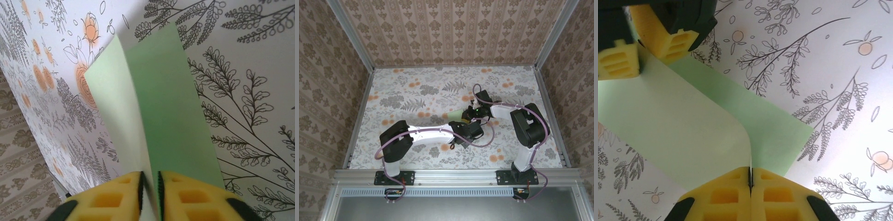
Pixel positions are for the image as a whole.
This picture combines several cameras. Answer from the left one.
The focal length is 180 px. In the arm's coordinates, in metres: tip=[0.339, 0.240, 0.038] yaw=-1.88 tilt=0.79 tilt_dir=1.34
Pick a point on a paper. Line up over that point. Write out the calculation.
Paper: pixel (170, 115)
Where the gripper would land: (151, 178)
Error right in the picture ≈ -0.002 m
Error up in the picture ≈ 0.030 m
Picture right, in the arm's axes = (cos(yaw), sin(yaw)) = (cos(-1.88), sin(-1.88)) = (-0.304, -0.953)
Picture up, in the arm's axes = (-sin(yaw), cos(yaw)) = (0.953, -0.304)
Move = error right × picture right + error up × picture up = -0.002 × (-0.304, -0.953) + 0.030 × (0.953, -0.304) = (0.029, -0.007) m
Target = tip + move = (0.339, 0.240) + (0.029, -0.007) = (0.368, 0.233) m
Length of the move = √(0.029² + (-0.007)²) = 0.030 m
Lined up before moving (within 0.02 m)? 0.030 ≥ 0.02, so no
